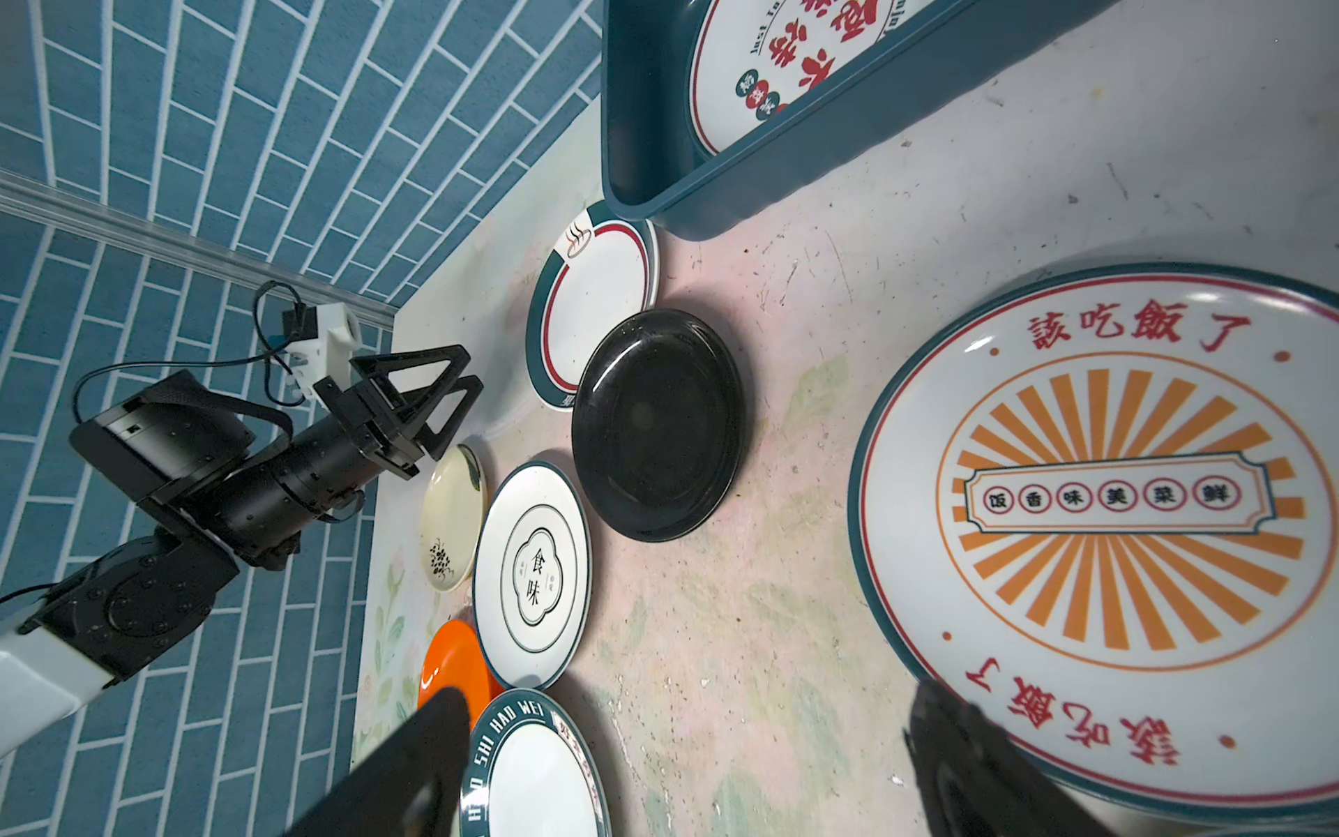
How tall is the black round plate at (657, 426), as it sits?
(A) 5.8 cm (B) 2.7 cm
(B)

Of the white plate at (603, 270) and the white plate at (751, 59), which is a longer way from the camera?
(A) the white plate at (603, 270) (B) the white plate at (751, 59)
(A)

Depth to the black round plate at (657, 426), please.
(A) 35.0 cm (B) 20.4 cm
(A)

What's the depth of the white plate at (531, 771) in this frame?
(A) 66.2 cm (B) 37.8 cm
(B)

